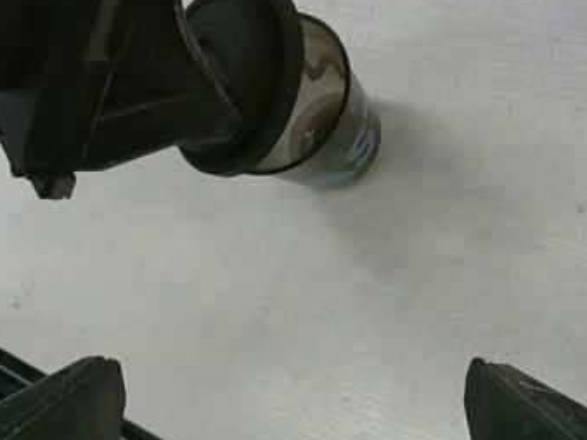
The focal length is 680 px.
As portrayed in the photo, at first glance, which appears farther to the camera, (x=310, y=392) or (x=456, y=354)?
(x=310, y=392)

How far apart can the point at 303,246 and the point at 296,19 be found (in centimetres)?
17.6

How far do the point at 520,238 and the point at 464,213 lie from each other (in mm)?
34

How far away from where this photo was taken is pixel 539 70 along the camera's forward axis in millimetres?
390

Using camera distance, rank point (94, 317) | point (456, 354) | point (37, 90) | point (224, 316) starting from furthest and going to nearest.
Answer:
1. point (94, 317)
2. point (224, 316)
3. point (456, 354)
4. point (37, 90)

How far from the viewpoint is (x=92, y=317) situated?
0.500 meters

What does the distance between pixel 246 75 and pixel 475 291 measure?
18.5 centimetres

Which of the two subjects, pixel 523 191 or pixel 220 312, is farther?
pixel 220 312

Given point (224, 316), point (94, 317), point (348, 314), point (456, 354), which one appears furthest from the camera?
point (94, 317)

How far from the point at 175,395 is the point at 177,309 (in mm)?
59

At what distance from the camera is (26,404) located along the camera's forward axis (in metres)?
0.104

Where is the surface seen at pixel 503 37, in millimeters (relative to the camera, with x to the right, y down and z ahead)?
(123, -107, 403)

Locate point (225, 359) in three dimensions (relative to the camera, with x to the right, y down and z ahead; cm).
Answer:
(-4.4, 9.1, 44.3)

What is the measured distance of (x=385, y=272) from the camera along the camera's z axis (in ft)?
1.334

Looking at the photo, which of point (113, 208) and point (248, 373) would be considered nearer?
point (248, 373)

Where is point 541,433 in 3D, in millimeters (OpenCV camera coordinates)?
(36, 31, 98)

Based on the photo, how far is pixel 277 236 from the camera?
1.457 feet

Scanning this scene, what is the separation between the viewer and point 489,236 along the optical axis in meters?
0.384

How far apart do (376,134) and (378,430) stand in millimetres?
172

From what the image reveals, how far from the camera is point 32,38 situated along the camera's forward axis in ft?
0.602

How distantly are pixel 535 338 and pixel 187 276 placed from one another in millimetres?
231

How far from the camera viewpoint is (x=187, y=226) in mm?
477

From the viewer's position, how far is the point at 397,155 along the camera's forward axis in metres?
0.418
